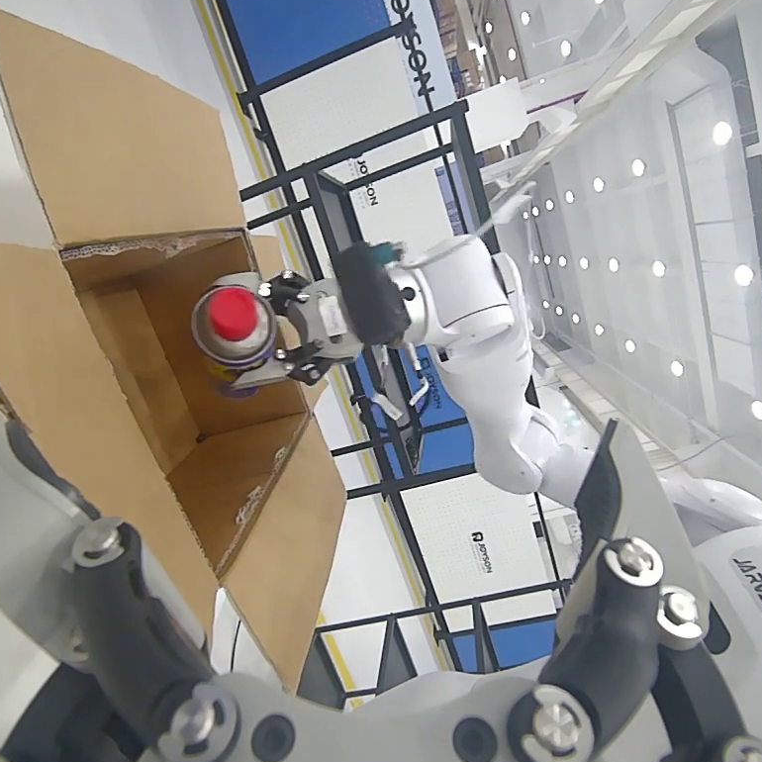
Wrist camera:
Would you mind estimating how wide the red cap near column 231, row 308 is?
3.7 centimetres
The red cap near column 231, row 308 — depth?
35.6 centimetres
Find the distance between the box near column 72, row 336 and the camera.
23.4 centimetres
